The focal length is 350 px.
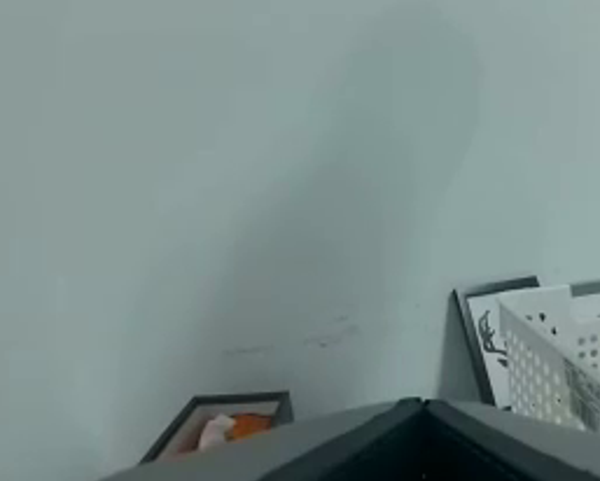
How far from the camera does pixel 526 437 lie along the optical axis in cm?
7.1

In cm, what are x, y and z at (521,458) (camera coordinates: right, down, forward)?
(4.6, 5.1, 6.1)

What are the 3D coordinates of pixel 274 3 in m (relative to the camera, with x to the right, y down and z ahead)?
(-0.060, -0.366, 0.507)

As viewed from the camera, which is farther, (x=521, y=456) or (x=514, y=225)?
(x=514, y=225)

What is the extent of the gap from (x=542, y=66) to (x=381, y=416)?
66.0 centimetres

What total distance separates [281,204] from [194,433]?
312 mm

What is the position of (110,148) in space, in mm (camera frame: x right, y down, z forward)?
(-287, -132, 527)

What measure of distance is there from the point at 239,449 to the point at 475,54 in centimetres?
61.7

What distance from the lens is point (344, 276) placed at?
0.511 metres

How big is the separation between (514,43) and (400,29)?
21.1cm

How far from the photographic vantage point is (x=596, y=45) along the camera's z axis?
47.0 cm

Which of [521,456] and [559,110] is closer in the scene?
[521,456]

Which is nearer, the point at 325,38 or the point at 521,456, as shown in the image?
the point at 521,456

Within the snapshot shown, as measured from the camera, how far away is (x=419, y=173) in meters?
0.501

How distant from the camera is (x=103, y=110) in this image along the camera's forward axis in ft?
1.728

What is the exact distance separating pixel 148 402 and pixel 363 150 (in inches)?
19.78

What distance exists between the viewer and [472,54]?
0.489 m

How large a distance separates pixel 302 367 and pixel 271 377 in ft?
0.155

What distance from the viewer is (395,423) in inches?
3.64

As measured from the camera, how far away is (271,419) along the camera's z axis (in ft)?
1.329

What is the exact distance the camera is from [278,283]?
1.697ft
